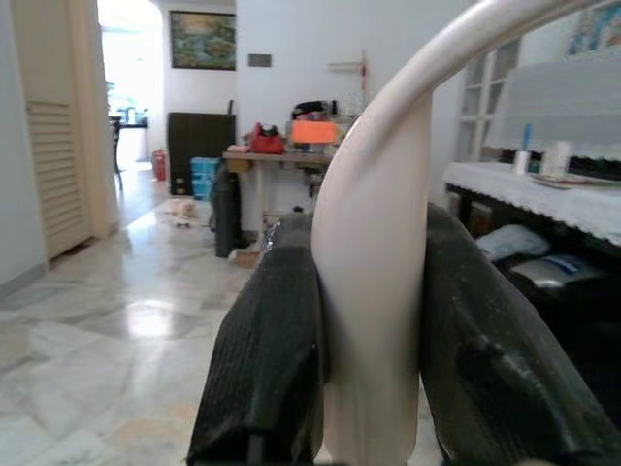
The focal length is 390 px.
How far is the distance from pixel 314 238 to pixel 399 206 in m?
0.02

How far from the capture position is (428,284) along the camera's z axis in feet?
0.23

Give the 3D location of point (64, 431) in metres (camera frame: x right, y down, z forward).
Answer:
(-0.670, 0.560, 1.058)

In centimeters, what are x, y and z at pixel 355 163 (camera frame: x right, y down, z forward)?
(0.7, -1.0, 6.5)

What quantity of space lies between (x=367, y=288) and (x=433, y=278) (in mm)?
11

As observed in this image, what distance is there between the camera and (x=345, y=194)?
0.217 feet

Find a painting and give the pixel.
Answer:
[202, 40]

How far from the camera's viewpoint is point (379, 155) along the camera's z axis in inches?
2.54

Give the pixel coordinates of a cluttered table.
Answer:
(282, 156)

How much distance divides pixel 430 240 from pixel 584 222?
3.929 feet

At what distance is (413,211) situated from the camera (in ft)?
0.21

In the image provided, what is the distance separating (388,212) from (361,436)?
0.05 m

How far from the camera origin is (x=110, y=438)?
1045 mm

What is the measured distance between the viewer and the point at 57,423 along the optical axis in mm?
1081

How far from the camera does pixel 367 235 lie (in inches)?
2.56

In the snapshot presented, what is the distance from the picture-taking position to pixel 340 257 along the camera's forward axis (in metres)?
0.07
